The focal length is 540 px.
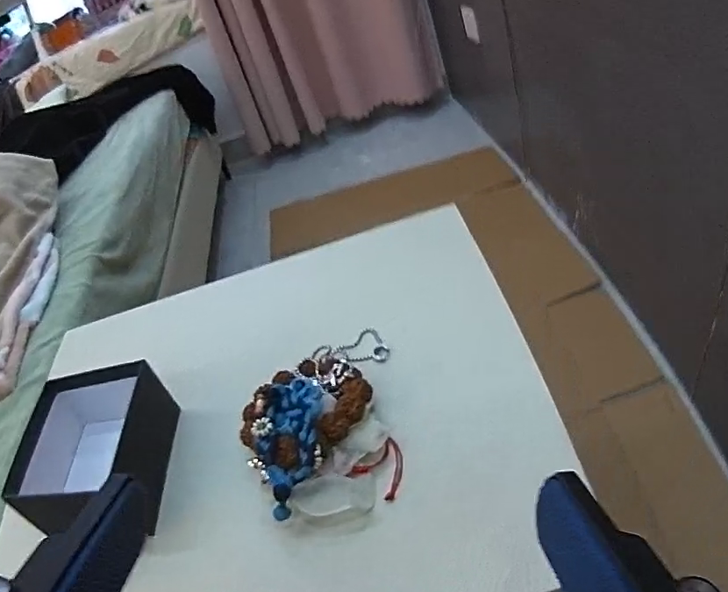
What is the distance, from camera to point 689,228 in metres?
0.647

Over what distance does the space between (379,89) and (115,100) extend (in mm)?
887

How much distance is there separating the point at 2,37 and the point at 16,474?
275.2cm

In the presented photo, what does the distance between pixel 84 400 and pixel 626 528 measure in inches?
26.44

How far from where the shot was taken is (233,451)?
360mm

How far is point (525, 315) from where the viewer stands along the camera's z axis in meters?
0.982

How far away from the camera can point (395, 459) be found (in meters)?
0.321

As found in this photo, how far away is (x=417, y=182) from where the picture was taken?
1.460 m

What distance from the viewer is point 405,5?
5.061ft

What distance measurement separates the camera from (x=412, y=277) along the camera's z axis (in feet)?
1.465

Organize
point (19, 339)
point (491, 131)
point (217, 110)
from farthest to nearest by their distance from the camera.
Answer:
point (217, 110), point (491, 131), point (19, 339)

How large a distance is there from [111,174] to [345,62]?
98.9cm

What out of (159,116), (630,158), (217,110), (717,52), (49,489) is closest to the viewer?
(49,489)

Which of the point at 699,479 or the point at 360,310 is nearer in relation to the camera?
the point at 360,310

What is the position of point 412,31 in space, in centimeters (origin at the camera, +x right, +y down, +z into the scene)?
(16.4, -86.2, 160.5)

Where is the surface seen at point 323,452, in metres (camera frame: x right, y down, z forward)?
(-0.024, 0.094, 0.313)

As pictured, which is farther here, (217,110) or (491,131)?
(217,110)

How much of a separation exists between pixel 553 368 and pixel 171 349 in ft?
2.106

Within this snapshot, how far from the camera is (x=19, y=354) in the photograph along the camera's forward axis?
53.5 centimetres

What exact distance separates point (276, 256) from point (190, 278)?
336 mm

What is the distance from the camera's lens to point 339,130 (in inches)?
74.10

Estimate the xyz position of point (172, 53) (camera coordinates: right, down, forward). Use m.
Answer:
(-0.637, -0.833, 1.626)

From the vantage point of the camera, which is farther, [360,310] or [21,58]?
[21,58]
